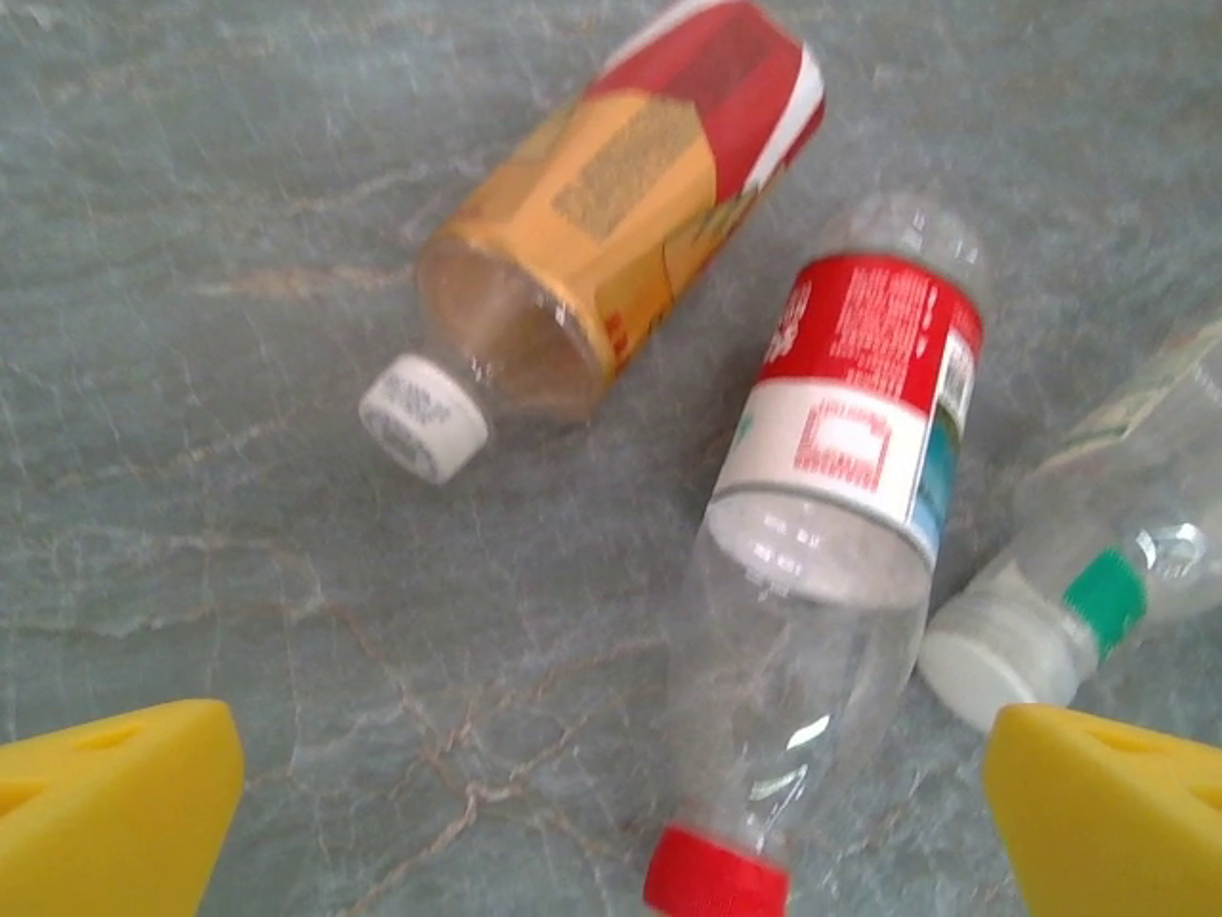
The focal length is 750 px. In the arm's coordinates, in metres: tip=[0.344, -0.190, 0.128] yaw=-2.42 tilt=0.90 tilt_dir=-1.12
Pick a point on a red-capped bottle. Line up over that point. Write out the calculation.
Red-capped bottle: at (842, 516)
Where the gripper would land: (476, 761)
Offset right in the picture: about 0.081 m
Offset up in the picture: about 0.055 m
Picture right, in the arm's axes = (cos(yaw), sin(yaw)) = (cos(-2.42), sin(-2.42)) = (-0.751, -0.661)
Picture up, in the arm's axes = (-sin(yaw), cos(yaw)) = (0.661, -0.751)
Move = offset right * picture right + offset up * picture up = 0.081 * (-0.751, -0.661) + 0.055 * (0.661, -0.751) = (-0.024, -0.095) m
Goal = tip + move = (0.344, -0.190) + (-0.024, -0.095) = (0.320, -0.285) m
Distance to move = sqrt((-0.024)^2 + (-0.095)^2) = 0.098 m
Lined up to begin with (within 0.02 m)? 0.098 >= 0.02, so no
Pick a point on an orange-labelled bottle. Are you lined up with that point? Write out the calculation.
Orange-labelled bottle: at (611, 211)
Where the gripper would land: (476, 761)
Offset right in the picture: about 0.018 m
Offset up in the picture: about 0.131 m
Picture right, in the arm's axes = (cos(yaw), sin(yaw)) = (cos(-2.42), sin(-2.42)) = (-0.751, -0.661)
Picture up, in the arm's axes = (-sin(yaw), cos(yaw)) = (0.661, -0.751)
Move = offset right * picture right + offset up * picture up = 0.018 * (-0.751, -0.661) + 0.131 * (0.661, -0.751) = (0.073, -0.110) m
Goal = tip + move = (0.344, -0.190) + (0.073, -0.110) = (0.417, -0.300) m
Distance to move = sqrt(0.073^2 + (-0.110)^2) = 0.132 m
Lined up (within 0.02 m)? 0.132 >= 0.02, so no
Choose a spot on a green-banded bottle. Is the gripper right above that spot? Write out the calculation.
Green-banded bottle: at (1127, 554)
Where the gripper would land: (476, 761)
Offset right in the picture: about 0.181 m
Offset up in the picture: about 0.055 m
Picture right, in the arm's axes = (cos(yaw), sin(yaw)) = (cos(-2.42), sin(-2.42)) = (-0.751, -0.661)
Picture up, in the arm's axes = (-sin(yaw), cos(yaw)) = (0.661, -0.751)
Move = offset right * picture right + offset up * picture up = 0.181 * (-0.751, -0.661) + 0.055 * (0.661, -0.751) = (-0.100, -0.161) m
Goal = tip + move = (0.344, -0.190) + (-0.100, -0.161) = (0.244, -0.351) m
Distance to move = sqrt((-0.100)^2 + (-0.161)^2) = 0.190 m
Lined up (within 0.02 m)? 0.190 >= 0.02, so no
